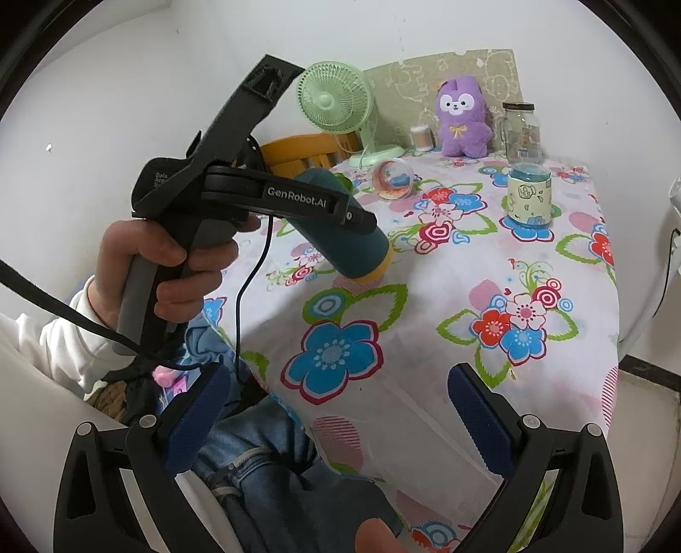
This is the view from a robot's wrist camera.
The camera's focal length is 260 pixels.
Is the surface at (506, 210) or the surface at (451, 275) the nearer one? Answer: The surface at (451, 275)
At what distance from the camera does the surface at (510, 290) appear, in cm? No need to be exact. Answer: Approx. 21 centimetres
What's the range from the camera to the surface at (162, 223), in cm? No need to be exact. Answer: Approx. 13 centimetres
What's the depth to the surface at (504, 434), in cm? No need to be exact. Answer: Approx. 6 centimetres
